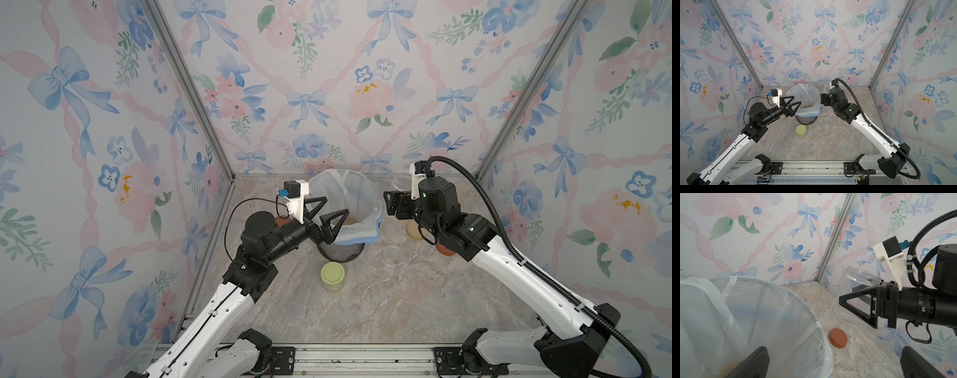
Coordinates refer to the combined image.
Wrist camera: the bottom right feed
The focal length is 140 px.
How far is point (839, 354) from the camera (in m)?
0.54
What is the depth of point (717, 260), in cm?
48.6
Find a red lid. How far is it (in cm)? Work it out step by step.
Location: (838, 337)
Edge pixels: (829, 333), (847, 342)
Span in the image = sqrt((847 - 829)**2 + (342 - 333)**2) = 20 px
Physical span ~ 8.1 cm
Distance = focal length * physical span / span in the image = 140 * 8.1 / 20 = 56.7 cm
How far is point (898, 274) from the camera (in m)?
0.25
